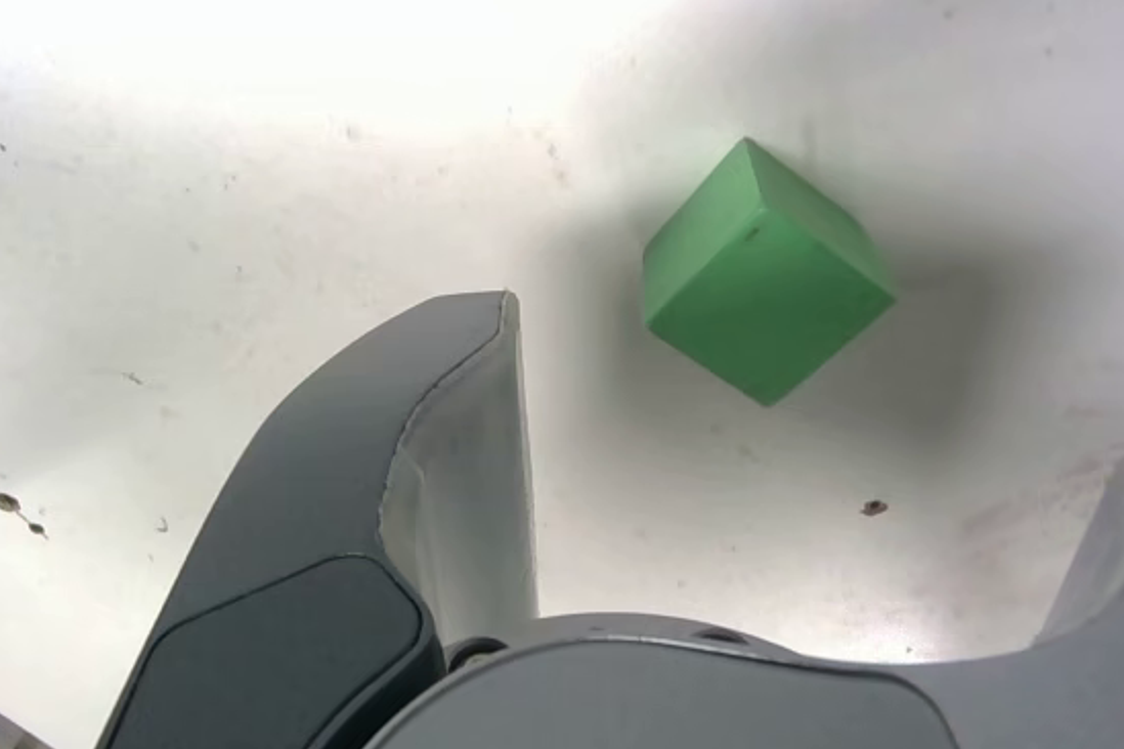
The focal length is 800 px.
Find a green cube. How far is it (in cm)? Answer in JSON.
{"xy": [766, 279], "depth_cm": 17.5}
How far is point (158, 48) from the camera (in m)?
0.204
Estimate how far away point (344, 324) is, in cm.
24.8
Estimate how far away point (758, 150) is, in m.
0.196
